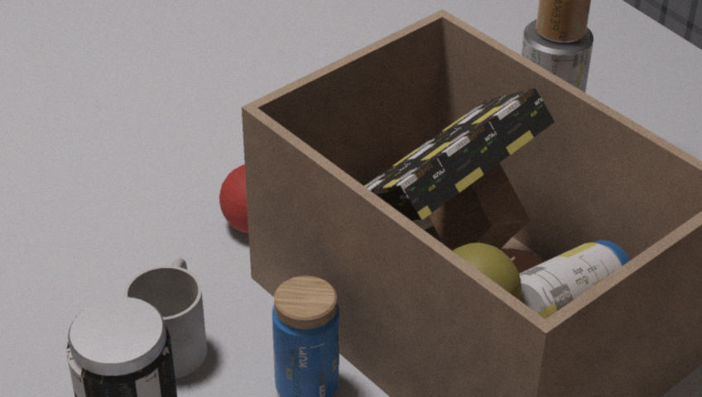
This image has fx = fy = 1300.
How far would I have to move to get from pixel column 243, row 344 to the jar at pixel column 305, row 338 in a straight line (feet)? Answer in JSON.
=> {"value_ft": 0.5}
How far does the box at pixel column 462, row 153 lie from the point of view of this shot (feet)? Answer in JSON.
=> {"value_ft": 3.8}
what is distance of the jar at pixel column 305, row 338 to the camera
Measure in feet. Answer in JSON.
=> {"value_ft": 3.8}
